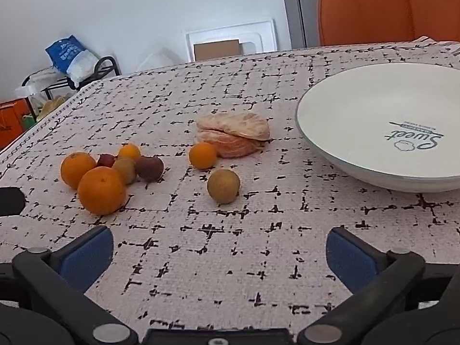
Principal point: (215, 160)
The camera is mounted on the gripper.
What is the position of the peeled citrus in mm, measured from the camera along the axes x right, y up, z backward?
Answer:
(13, 9, -331)
